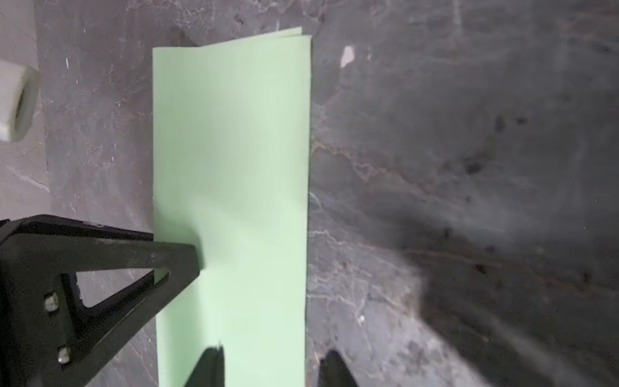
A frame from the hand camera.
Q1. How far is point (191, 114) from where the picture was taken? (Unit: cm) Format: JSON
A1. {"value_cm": 17.1}

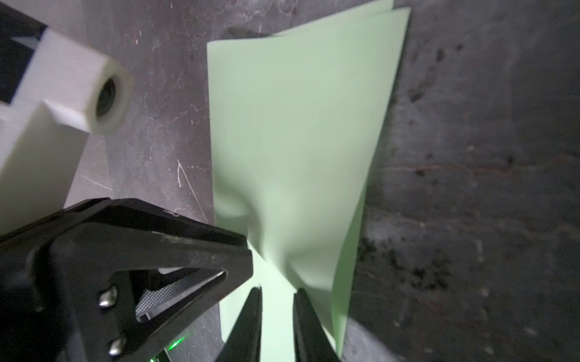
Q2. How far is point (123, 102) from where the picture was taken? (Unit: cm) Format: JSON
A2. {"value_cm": 10.1}

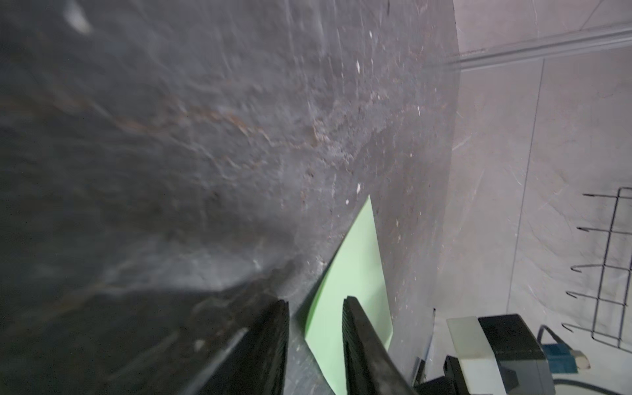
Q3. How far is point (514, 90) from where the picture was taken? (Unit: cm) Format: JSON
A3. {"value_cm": 59.6}

